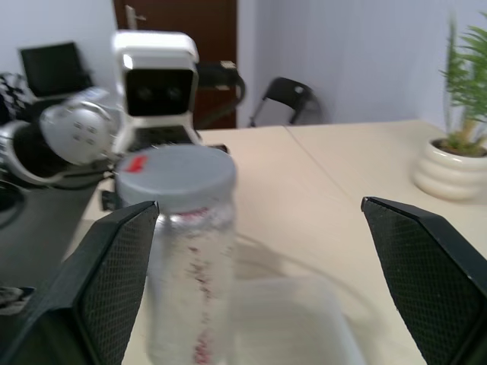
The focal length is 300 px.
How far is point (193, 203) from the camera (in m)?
0.113
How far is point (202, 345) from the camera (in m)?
0.138
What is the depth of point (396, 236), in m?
0.083
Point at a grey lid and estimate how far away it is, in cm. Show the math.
Position in the image: (186, 178)
Edge pixels: (116, 181), (235, 176)
Apparent size = √((235 − 116)² + (181 − 176)²) = 119 px
Real size ≈ 4.8 cm
Distance = focal length × real size ÷ apparent size = 300 × 4.8 ÷ 119 = 12.1 cm
